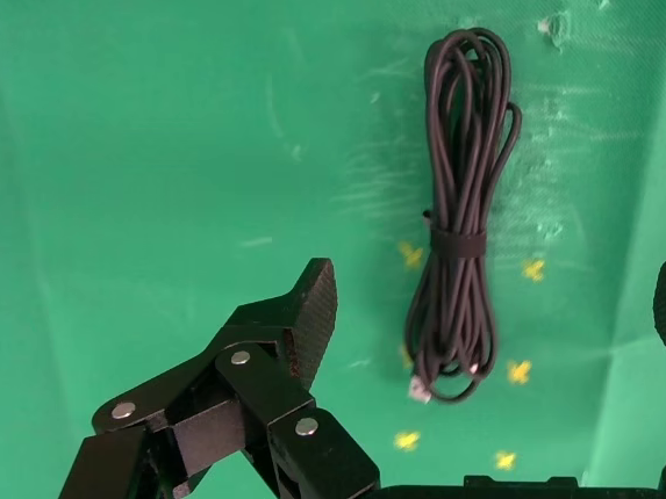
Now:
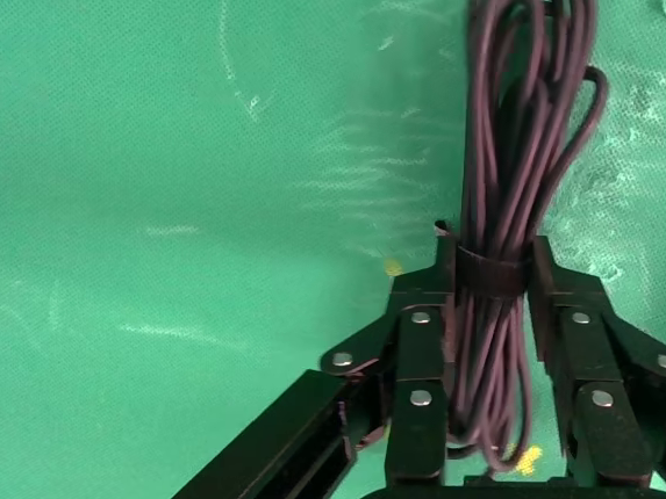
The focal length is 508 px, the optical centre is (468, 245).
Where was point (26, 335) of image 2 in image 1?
[171, 325]
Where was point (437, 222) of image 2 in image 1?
[424, 212]
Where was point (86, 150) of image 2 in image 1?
[195, 196]
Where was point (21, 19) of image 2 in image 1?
[147, 119]
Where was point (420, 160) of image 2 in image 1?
[409, 171]
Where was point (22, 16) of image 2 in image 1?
[148, 118]
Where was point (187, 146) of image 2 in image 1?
[258, 184]
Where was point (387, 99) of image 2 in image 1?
[382, 133]
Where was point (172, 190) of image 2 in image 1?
[252, 214]
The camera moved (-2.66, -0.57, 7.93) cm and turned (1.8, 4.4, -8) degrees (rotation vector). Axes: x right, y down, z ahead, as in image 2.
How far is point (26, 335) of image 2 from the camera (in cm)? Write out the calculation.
Match in image 1: (171, 325)
Lens distortion: small
Without the rotation = (171, 325) rotated by (-1.8, -4.4, 8) degrees = (105, 299)
Shift in x = 105 - 26 = 79 px
Pixels from centre = 105 - 468 = -363 px
Depth = (focal length * move right - pixels from centre * move ahead) / shift = (508 * (-2.66) - (-363) * 7.93) / 79 = (-1351.28 - (-2878.59)) / 79 = 1527.31 / 79 = 19.3 cm
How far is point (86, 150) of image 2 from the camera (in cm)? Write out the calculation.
Match in image 1: (195, 196)
Lens distortion: small
Without the rotation = (195, 196) rotated by (-1.8, -4.4, 8) degrees = (153, 168)
Shift in x = 153 - 86 = 67 px
Pixels from centre = 153 - 468 = -315 px
Depth = (focal length * move right - pixels from centre * move ahead) / shift = (508 * (-2.66) - (-315) * 7.93) / 67 = (-1351.28 - (-2497.95)) / 67 = 1146.67 / 67 = 17.1 cm
